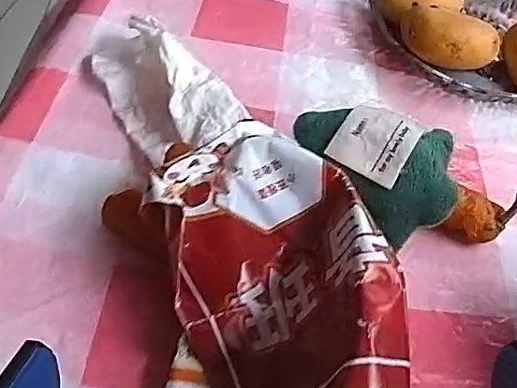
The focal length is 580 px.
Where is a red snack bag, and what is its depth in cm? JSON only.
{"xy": [288, 276], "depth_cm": 18.9}
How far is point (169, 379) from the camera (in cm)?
18.0
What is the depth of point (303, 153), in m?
0.207
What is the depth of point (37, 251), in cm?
21.7
